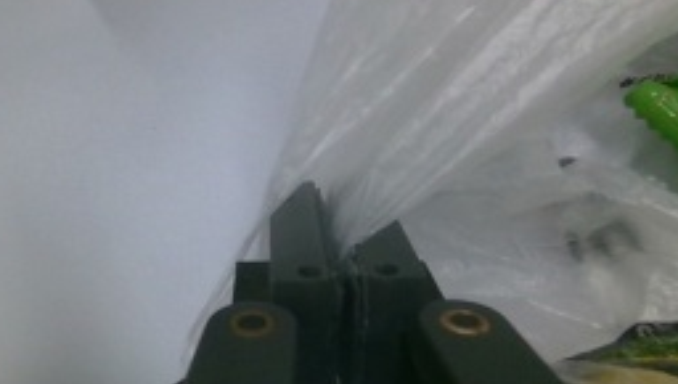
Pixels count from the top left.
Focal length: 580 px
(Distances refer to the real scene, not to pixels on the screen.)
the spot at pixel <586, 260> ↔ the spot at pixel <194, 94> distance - 4 inches
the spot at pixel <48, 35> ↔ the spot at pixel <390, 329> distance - 5 inches
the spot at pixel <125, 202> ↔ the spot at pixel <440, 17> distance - 3 inches
